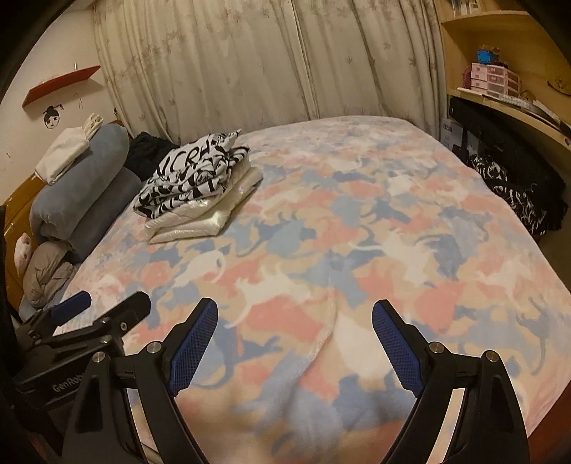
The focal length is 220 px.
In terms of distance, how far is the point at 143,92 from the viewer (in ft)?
4.773

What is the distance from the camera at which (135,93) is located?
143.6cm

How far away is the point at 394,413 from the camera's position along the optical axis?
0.187m

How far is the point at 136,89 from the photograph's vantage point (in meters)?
1.410
